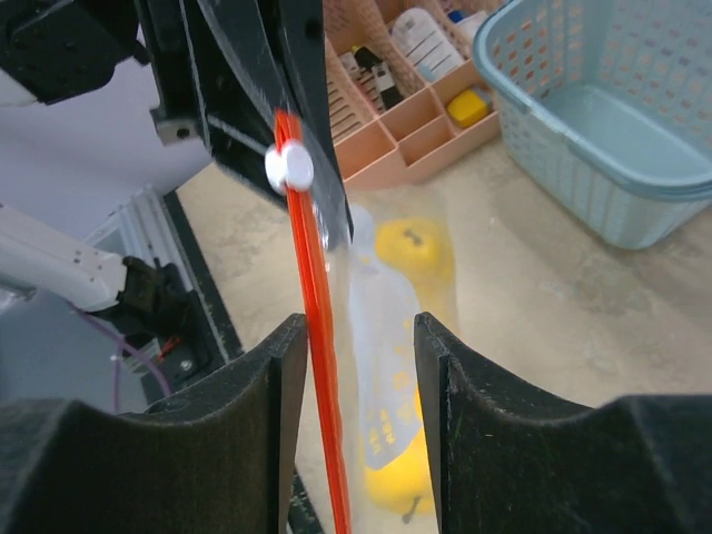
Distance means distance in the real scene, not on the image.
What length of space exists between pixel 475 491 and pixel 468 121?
593 mm

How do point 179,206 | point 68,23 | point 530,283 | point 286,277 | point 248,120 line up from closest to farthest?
point 248,120, point 68,23, point 530,283, point 286,277, point 179,206

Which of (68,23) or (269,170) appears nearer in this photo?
(269,170)

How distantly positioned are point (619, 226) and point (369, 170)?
29.3 centimetres

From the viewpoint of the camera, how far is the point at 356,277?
0.579 feet

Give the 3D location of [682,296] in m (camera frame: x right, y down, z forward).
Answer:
(0.343, 0.025, 0.464)

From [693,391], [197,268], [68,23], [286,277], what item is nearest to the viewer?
[68,23]

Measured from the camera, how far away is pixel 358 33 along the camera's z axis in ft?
2.41

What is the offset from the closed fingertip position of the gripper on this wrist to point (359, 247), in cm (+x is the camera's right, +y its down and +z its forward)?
(0.0, -2.6, 3.2)

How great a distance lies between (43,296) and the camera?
2.619 feet

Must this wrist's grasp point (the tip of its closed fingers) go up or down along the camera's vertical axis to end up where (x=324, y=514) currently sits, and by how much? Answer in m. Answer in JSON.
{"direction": "down", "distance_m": 0.263}

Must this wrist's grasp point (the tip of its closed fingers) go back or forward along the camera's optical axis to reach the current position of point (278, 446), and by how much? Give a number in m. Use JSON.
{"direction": "back", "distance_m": 0.056}

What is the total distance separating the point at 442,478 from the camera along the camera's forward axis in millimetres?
93

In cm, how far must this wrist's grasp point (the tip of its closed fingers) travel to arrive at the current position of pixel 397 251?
15.6

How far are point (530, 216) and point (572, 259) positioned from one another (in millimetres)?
77

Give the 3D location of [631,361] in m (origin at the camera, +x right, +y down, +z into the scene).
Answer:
(0.283, 0.093, 0.457)

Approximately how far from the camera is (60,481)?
0.03 metres

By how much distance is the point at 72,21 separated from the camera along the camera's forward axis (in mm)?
218

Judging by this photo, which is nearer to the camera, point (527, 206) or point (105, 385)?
point (527, 206)

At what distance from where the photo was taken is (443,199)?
606mm

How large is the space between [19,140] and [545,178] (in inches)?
29.37

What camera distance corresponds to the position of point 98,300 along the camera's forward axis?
514mm

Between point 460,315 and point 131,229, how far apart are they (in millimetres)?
608

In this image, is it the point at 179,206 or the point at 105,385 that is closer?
the point at 105,385

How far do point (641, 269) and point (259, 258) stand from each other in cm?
50.8

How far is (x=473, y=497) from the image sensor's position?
0.07 metres

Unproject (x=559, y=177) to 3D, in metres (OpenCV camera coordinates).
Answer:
(0.219, -0.107, 0.486)
